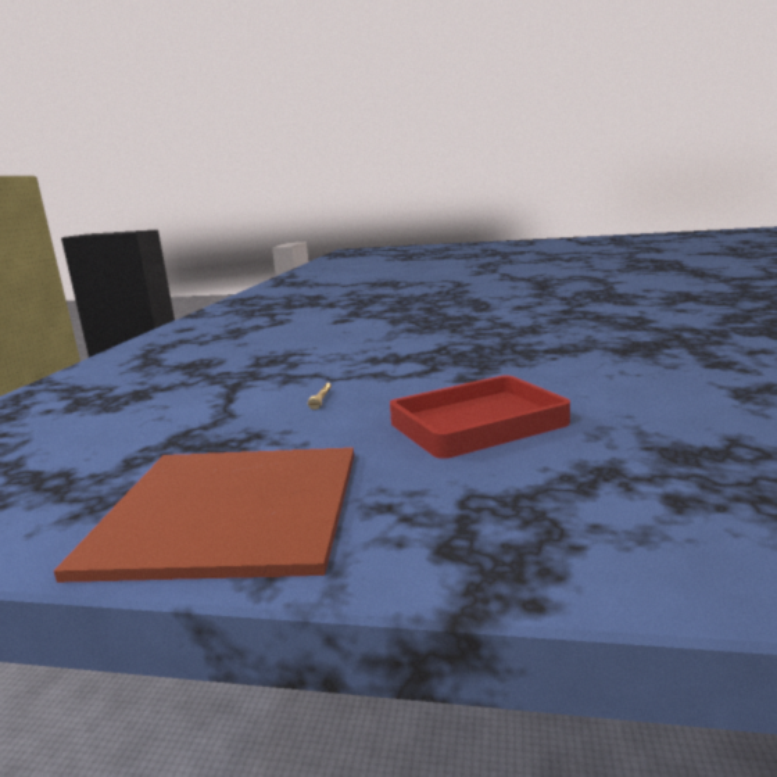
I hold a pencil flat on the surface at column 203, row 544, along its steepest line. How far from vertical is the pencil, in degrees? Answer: 90 degrees
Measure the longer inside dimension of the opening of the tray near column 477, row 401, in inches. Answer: 2.8 inches
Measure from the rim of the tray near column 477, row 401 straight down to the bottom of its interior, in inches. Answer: 0.4 inches
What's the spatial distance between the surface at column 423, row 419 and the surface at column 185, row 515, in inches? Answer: 5.1 inches
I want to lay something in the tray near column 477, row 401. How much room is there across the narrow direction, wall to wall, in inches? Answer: 2.0 inches
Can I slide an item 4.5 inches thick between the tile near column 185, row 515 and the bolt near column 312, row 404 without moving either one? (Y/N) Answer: N
